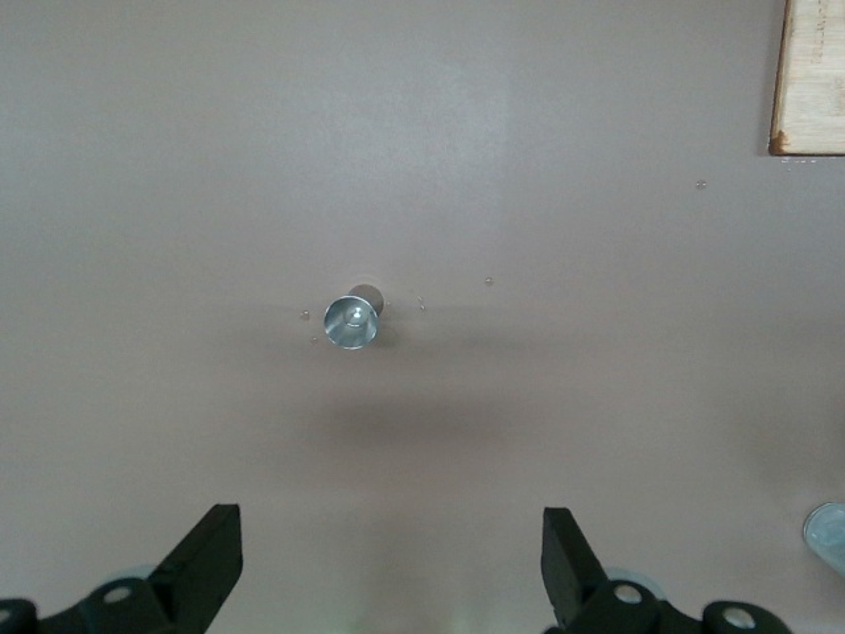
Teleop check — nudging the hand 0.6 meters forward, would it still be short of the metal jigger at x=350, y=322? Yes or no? No
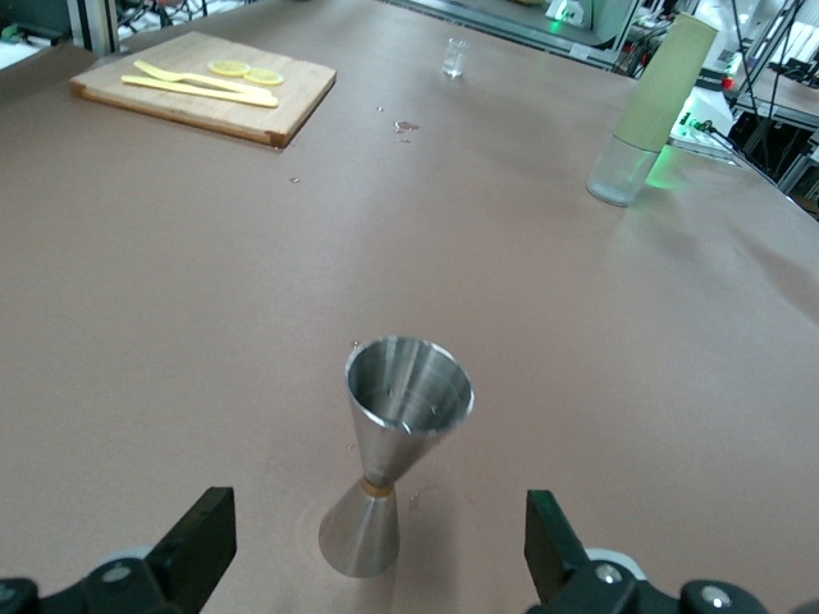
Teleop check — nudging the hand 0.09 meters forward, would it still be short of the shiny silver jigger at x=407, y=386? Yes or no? No
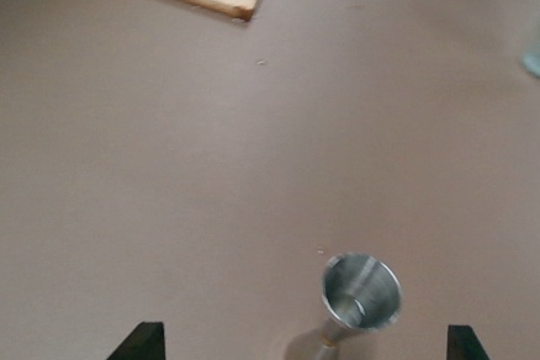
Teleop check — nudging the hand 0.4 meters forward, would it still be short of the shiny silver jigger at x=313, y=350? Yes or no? No
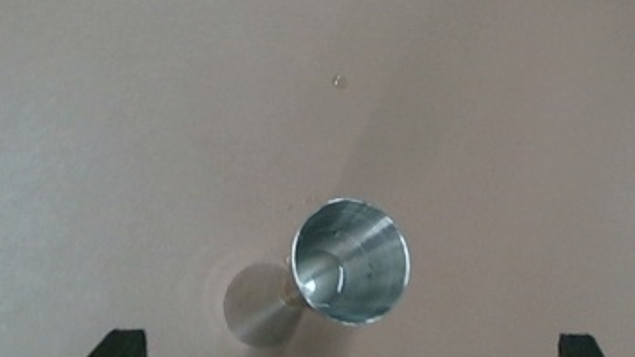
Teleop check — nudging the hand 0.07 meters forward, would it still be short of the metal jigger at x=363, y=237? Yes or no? Yes
